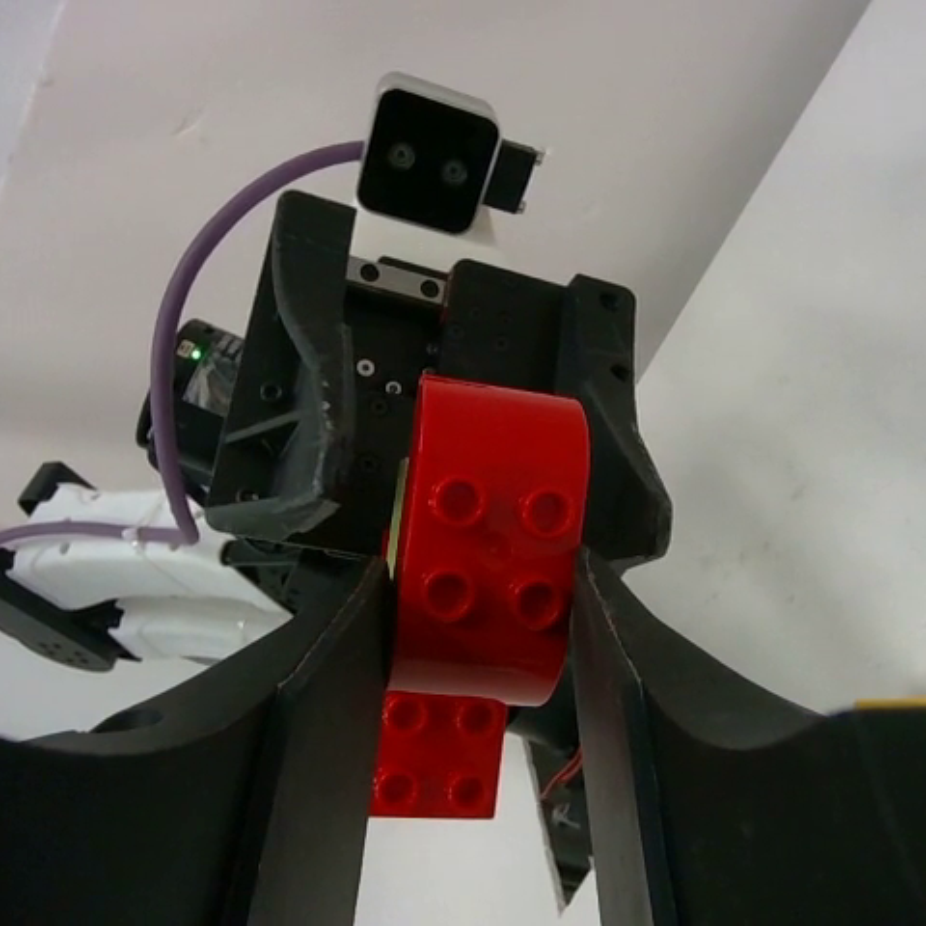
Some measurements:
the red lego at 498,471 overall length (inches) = 2
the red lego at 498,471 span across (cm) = 3
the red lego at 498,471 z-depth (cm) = 14
